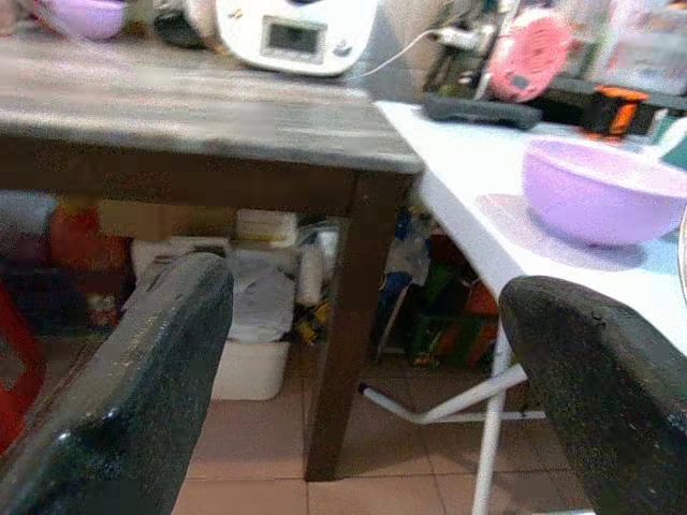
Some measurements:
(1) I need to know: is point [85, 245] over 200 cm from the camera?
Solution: no
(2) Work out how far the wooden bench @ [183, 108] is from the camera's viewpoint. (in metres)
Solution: The camera is 0.530 m from the wooden bench @ [183, 108].
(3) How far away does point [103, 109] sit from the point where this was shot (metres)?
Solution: Close to 0.479 m.
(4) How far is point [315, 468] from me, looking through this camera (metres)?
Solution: The camera is 0.870 m from point [315, 468].
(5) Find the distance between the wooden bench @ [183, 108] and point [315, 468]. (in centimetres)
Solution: The distance is about 70.9 cm.
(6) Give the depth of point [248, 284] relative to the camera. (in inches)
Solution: Point [248, 284] sits about 37.7 in away.
